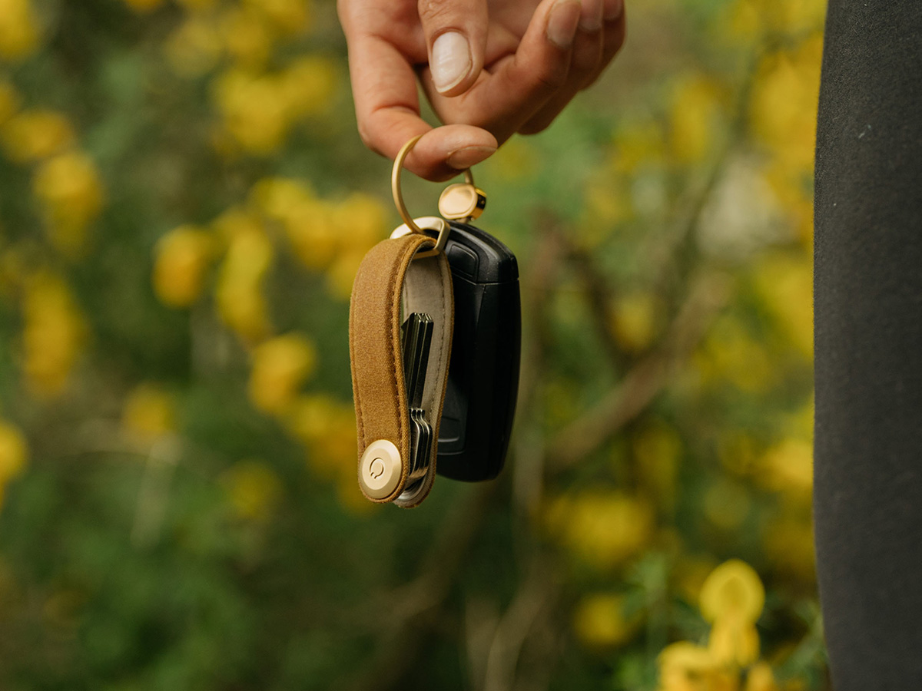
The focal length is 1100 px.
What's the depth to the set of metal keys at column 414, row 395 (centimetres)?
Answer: ~34 centimetres
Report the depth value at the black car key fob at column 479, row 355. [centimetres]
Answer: ~35 centimetres
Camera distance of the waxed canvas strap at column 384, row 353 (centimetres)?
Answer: ~32 centimetres
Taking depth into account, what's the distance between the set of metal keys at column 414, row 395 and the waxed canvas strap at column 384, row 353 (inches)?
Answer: ~1 inch
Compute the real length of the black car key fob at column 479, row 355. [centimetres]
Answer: ~8 centimetres
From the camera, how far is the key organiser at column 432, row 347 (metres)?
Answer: ~0.34 metres
